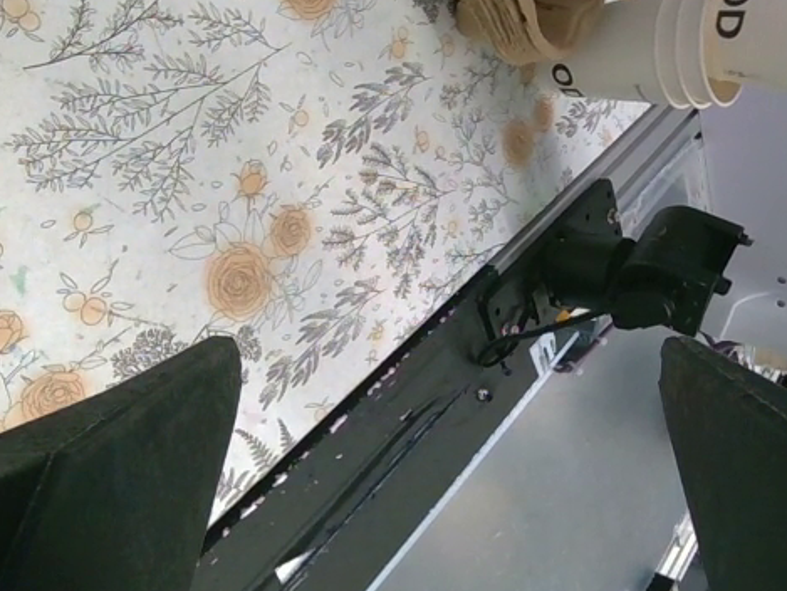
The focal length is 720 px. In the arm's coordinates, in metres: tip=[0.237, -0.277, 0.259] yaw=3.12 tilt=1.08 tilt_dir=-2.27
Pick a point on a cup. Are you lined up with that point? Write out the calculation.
Cup: pixel (782, 46)
Going straight down, the gripper lands at: (18, 251)
Offset right in the image ≈ 0.374 m
Offset up in the image ≈ 0.112 m
Image right, in the arm's axes = (cos(yaw), sin(yaw)) = (cos(3.12), sin(3.12)) = (-1.000, 0.022)
Image up, in the arm's axes = (-sin(yaw), cos(yaw)) = (-0.022, -1.000)
Move = offset right × image right + offset up × image up = 0.374 × (-1.000, 0.022) + 0.112 × (-0.022, -1.000) = (-0.376, -0.104) m
Goal = tip + move = (0.237, -0.277) + (-0.376, -0.104) = (-0.139, -0.381) m
Distance to move = √((-0.376)² + (-0.104)²) = 0.390 m
Lined up (within 0.02 m)? 0.390 ≥ 0.02, so no
